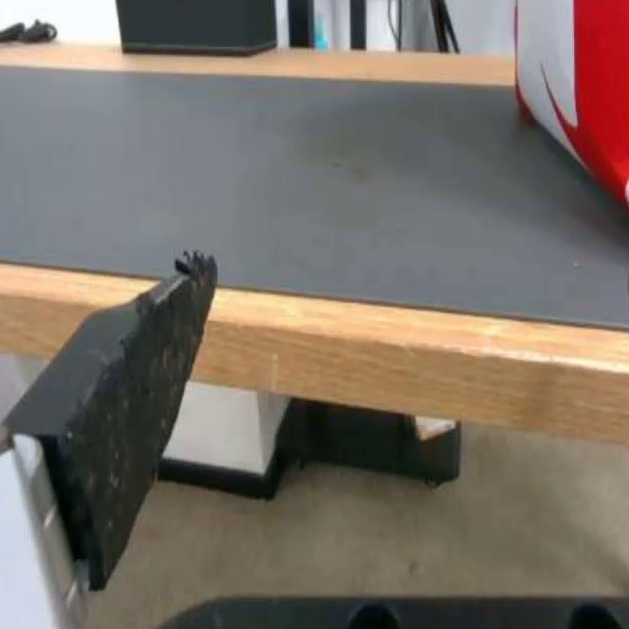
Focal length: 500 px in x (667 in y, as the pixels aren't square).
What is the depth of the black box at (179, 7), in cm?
72.9
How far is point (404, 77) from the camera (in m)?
0.614
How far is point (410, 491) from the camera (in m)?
1.183
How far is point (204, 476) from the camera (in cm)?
117.7
